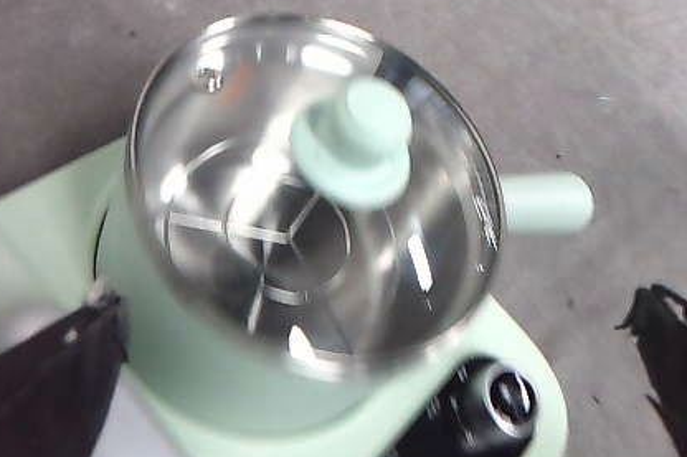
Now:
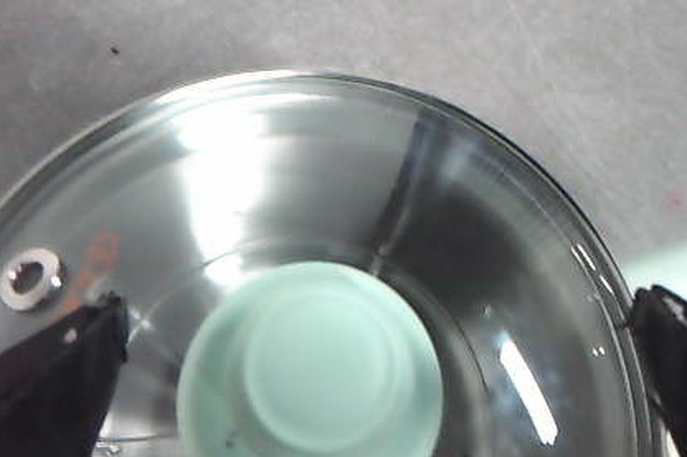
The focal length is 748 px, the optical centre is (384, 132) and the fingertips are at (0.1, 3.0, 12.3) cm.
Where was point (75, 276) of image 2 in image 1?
[227, 85]
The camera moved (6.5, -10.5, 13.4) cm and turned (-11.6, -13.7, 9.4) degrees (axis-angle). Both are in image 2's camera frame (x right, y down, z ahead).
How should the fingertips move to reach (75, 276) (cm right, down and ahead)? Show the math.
Match in image 1: (227, 85)
Lens distortion: small
Without the rotation = (227, 85) rotated by (11.6, 13.7, -9.4) degrees = (388, -56)
Parallax in y = -56 - 276 = -332 px
Pixels from centre = -56 - 132 = -188 px
Depth = (focal length × move down - pixels from centre × move ahead) / parallax = (748 × (-10.5) - (-188) × 13.4) / (-332) = (-7854 - (-2519.2)) / (-332) = -5334.8 / (-332) = 16.1 cm
Right of the camera = (x - centre x) × depth / focal length = (75 - 384) × 16.1 / 748 = -6.7 cm
Down from the camera = (y - centre y) × depth / focal length = (276 - 132) × 16.1 / 748 = 3.1 cm
From the fingertips = (right, down, depth) - fingertips = (-6.7, 3.1, 16.1) - (0.1, 3.0, 12.3) = (-6.8, 0.1, 3.8) cm
Between the fingers? no
